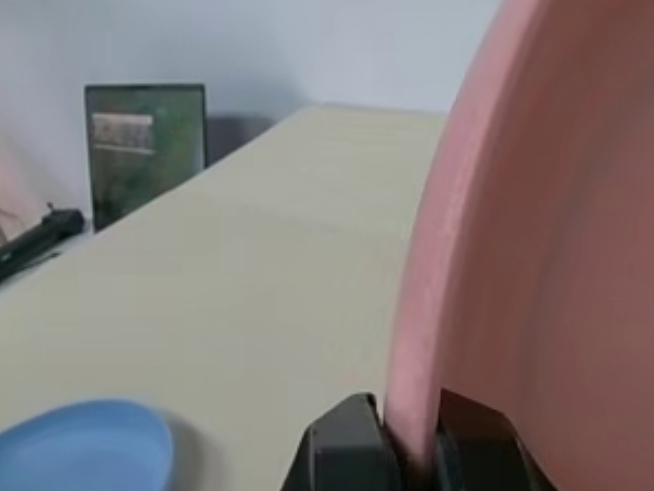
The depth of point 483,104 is 7.9 centimeters.
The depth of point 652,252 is 13.0 centimeters.
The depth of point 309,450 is 7.6 centimeters.
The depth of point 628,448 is 13.0 centimeters.
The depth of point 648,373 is 13.1 centimeters.
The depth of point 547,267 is 11.9 centimeters.
